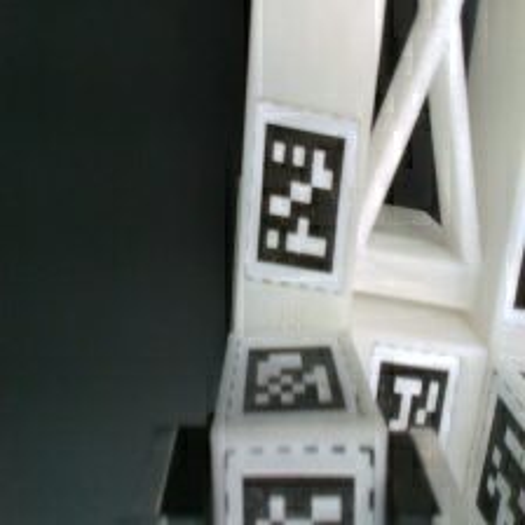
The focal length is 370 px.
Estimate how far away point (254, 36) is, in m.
0.08
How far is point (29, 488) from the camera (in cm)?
21.2
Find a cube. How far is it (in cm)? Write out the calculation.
Position in the image: (298, 432)
Opposite edges: (214, 430), (385, 430)
Apparent size = 385 - 214 = 171 px
Actual size ≈ 3.1 cm
Distance from the camera = focal length * actual size / apparent size = 370 * 3.1 / 171 = 6.7 cm
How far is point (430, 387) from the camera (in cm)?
10.3
